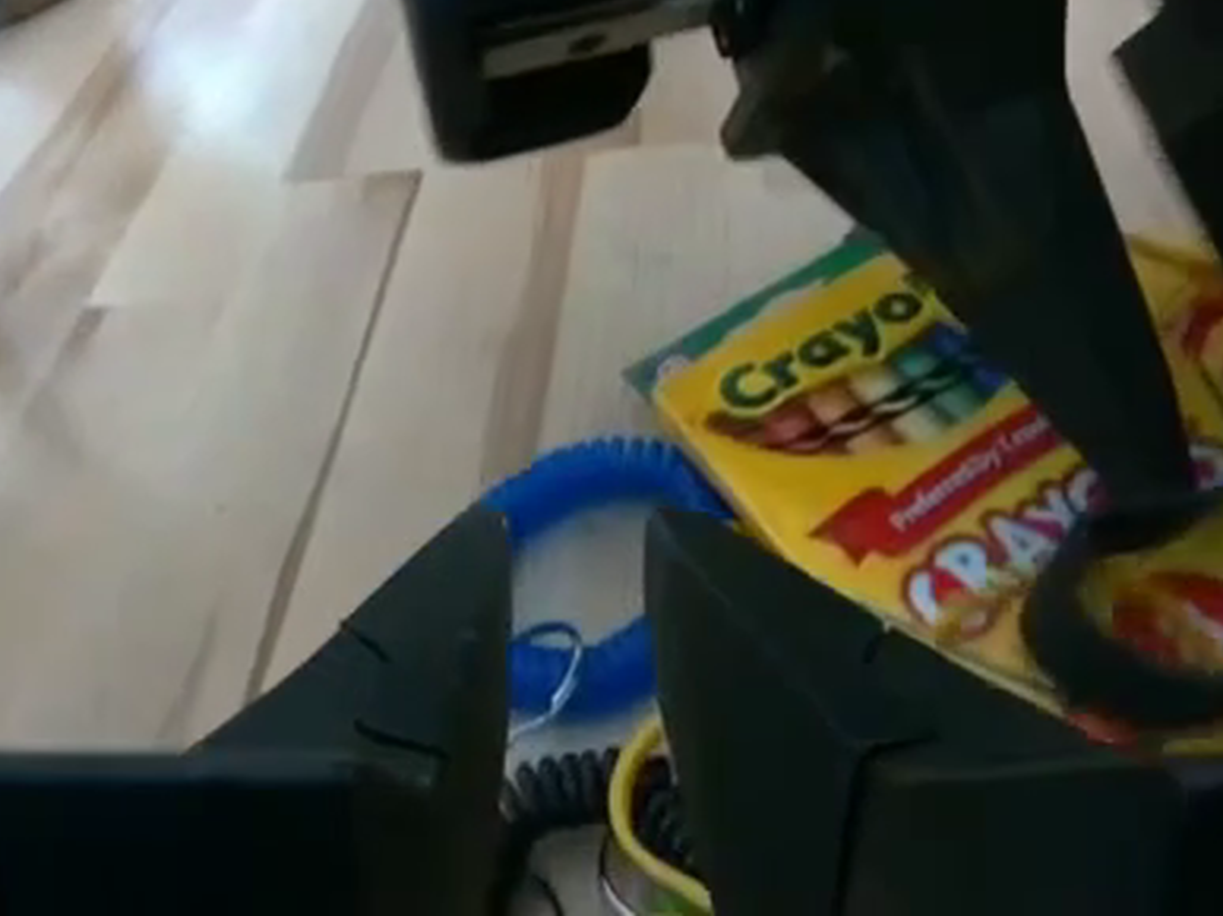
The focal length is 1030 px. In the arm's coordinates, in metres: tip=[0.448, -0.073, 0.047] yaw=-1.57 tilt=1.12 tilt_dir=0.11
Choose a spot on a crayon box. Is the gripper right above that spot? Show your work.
Crayon box: at (892, 469)
Going straight down, the gripper lands at: (646, 736)
Offset right in the picture ~ 0.042 m
Offset up in the picture ~ 0.031 m
Picture right, in the arm's axes = (cos(yaw), sin(yaw)) = (cos(-1.57), sin(-1.57)) = (0.001, -1.000)
Picture up, in the arm's axes = (-sin(yaw), cos(yaw)) = (1.000, 0.001)
Move = offset right * picture right + offset up * picture up = 0.042 * (0.001, -1.000) + 0.031 * (1.000, 0.001) = (0.031, -0.042) m
Goal = tip + move = (0.448, -0.073) + (0.031, -0.042) = (0.479, -0.115) m
Length of the move = sqrt(0.031**2 + (-0.042)**2) = 0.052 m
Lined up (within 0.02 m)? 0.052 >= 0.02, so no
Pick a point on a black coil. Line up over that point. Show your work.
Black coil: at (554, 788)
Going straight down, the gripper lands at: (646, 736)
Offset right in the picture ~ -0.013 m
Offset up in the picture ~ -0.007 m
Picture right, in the arm's axes = (cos(yaw), sin(yaw)) = (cos(-1.57), sin(-1.57)) = (0.001, -1.000)
Picture up, in the arm's axes = (-sin(yaw), cos(yaw)) = (1.000, 0.001)
Move = offset right * picture right + offset up * picture up = -0.013 * (0.001, -1.000) + (-0.007) * (1.000, 0.001) = (-0.007, 0.013) m
Goal = tip + move = (0.448, -0.073) + (-0.007, 0.013) = (0.441, -0.060) m
Length of the move = sqrt((-0.007)**2 + 0.013**2) = 0.015 m
Lined up before moving (within 0.02 m)? 0.015 < 0.02, so yes
